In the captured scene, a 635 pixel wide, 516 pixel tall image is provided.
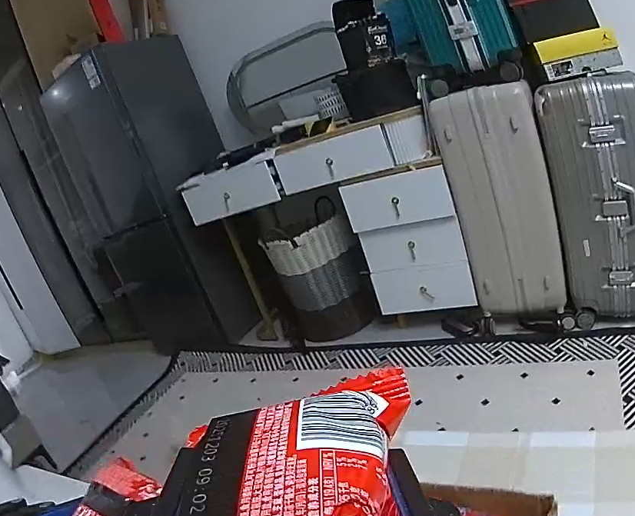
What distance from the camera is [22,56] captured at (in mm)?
2387

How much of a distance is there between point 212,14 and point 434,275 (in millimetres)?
1909

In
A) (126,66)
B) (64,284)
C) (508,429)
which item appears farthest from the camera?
(64,284)

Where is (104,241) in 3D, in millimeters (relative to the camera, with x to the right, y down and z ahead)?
(-1263, -138, 2627)

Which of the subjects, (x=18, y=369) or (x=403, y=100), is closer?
(x=403, y=100)

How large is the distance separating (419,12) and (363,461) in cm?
189.7

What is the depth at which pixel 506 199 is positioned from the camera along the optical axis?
1.68 metres

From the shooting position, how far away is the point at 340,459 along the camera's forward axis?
0.307ft

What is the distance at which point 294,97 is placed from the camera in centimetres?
244.8

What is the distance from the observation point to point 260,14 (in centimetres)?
235.6

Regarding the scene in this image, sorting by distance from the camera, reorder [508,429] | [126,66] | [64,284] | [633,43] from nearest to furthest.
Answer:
[508,429]
[633,43]
[126,66]
[64,284]

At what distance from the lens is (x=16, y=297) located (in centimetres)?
323.7

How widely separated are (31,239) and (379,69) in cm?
269.9

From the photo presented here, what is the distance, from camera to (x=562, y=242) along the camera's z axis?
164.2 centimetres

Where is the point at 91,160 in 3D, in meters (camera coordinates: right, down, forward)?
(-1.242, -0.594, 2.411)

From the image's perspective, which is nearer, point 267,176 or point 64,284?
point 267,176

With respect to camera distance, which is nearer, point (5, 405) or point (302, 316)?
point (5, 405)

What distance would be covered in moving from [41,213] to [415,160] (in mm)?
2513

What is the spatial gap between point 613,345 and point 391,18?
1556 mm

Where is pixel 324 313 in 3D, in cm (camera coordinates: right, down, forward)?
(3.5, 26.0, 221.6)

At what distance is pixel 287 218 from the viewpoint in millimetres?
2291

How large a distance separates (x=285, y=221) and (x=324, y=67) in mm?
840

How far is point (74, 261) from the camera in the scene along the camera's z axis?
2.89m
